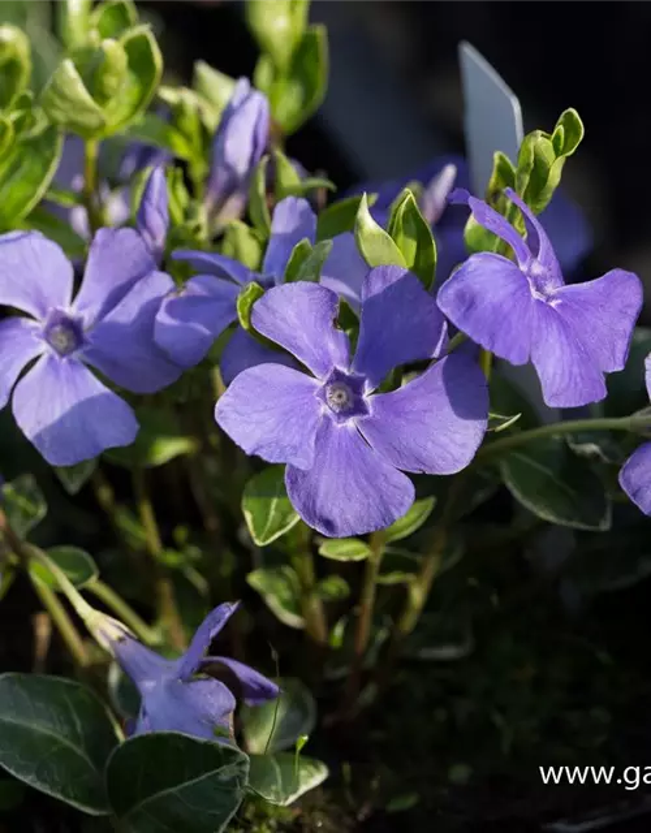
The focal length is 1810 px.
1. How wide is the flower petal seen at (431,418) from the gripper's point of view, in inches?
about 0.5in
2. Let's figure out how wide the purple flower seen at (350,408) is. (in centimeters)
about 3.0cm
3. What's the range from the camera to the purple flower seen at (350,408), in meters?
about 0.204m
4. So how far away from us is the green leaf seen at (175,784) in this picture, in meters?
about 0.211m
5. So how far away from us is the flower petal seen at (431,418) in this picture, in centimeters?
about 19.7cm
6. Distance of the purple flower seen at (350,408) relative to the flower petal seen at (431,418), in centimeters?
about 1.2cm
